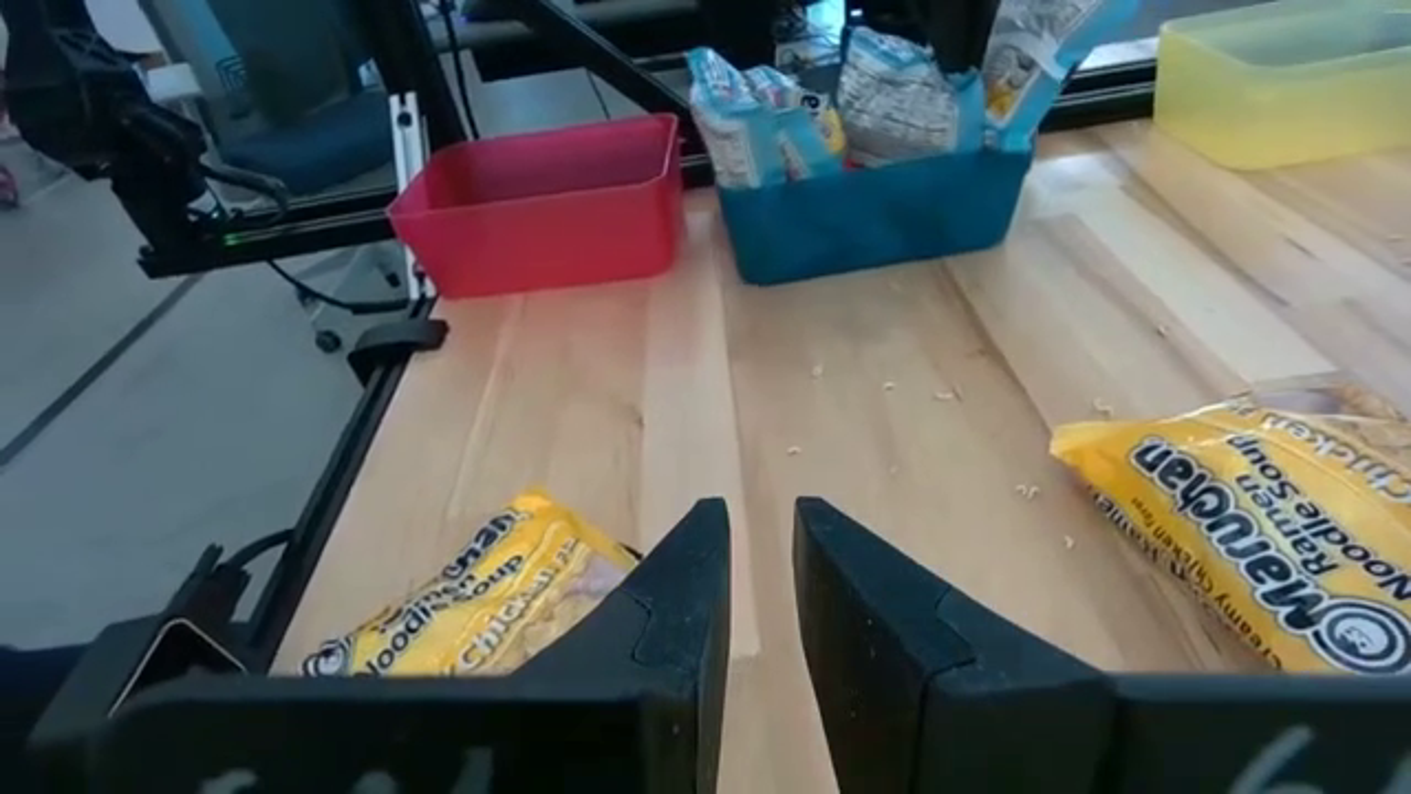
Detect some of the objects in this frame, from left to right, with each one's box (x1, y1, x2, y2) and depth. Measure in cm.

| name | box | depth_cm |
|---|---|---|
| office chair | [139, 0, 401, 353] | 216.2 |
| yellow snack bag | [302, 492, 635, 675] | 25.5 |
| red plastic bin | [388, 115, 683, 298] | 44.2 |
| blue and white bag | [686, 49, 787, 187] | 39.6 |
| blue plastic bin | [719, 150, 1032, 285] | 42.8 |
| blue and white bag | [743, 66, 842, 181] | 40.3 |
| yellow snack bag | [1052, 386, 1411, 675] | 22.8 |
| yellow plastic bin | [1153, 0, 1411, 170] | 42.8 |

